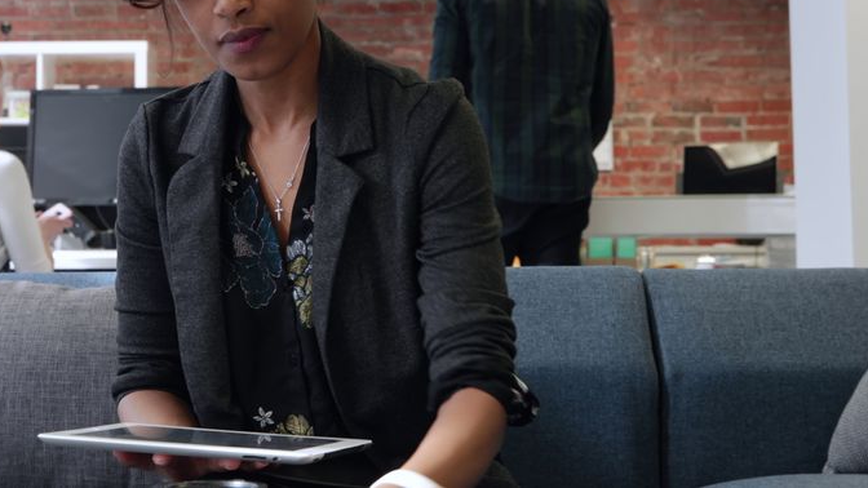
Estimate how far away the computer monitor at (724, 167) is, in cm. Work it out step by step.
Edges: (679, 175), (779, 172)
True size ≈ 36.4 cm
Size in pixels = √((779 - 679)² + (175 - 172)²) = 100 px
Focal length ≈ 1340 px
Depth = focal length × true size / size in pixels = 1340 × 36.4 / 100 = 487.8 cm
